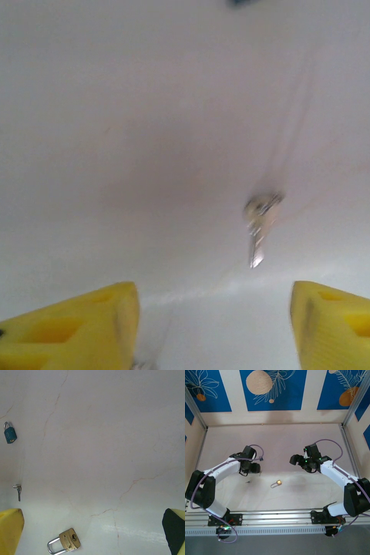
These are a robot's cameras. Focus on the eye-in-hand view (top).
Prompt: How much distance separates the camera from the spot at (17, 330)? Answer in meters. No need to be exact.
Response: 0.07

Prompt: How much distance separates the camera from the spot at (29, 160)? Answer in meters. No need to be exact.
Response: 0.13

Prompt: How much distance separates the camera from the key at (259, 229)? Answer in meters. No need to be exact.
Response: 0.15

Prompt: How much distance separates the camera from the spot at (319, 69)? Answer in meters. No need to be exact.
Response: 0.14

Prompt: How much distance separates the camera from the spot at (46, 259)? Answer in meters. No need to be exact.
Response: 0.14

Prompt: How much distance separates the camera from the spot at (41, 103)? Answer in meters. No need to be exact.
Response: 0.13

